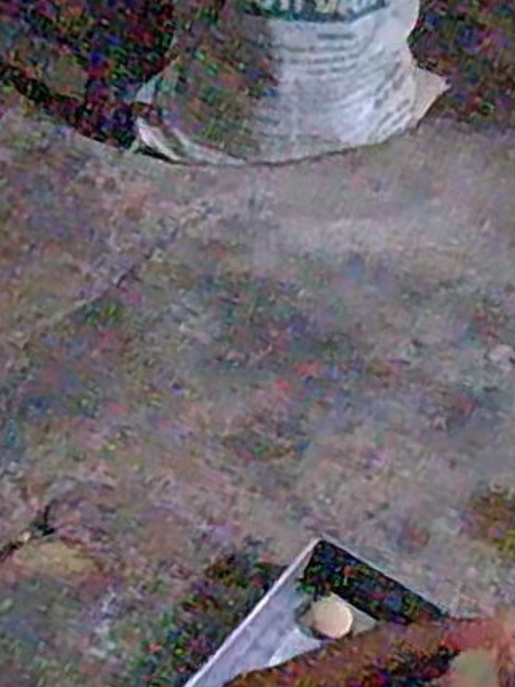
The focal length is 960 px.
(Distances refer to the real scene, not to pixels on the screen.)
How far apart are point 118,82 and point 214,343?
15.11 inches

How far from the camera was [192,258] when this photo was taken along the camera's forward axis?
1142 millimetres

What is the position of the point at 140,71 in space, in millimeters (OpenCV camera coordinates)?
(-144, -336, 1194)

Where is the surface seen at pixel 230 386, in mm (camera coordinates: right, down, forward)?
(-27, 45, 994)

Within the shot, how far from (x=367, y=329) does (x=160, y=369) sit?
0.775ft

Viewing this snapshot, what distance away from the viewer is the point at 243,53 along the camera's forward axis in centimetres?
115.9

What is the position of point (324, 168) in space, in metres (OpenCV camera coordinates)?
(0.089, -0.234, 1.277)

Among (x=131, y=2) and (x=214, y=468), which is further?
(x=131, y=2)

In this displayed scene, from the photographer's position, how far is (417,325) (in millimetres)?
1075

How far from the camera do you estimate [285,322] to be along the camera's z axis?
106.8cm

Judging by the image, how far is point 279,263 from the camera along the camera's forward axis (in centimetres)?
114.6

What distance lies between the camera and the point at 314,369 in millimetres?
1012

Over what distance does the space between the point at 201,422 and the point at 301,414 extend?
0.332 ft

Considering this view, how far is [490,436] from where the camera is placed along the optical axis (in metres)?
0.97

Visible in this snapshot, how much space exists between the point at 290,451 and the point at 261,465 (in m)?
0.03

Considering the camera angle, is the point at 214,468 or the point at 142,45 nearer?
the point at 214,468

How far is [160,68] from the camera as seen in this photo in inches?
46.92

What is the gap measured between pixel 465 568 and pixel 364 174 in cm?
59.1

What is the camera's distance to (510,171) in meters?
1.25

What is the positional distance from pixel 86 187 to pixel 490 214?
20.09 inches
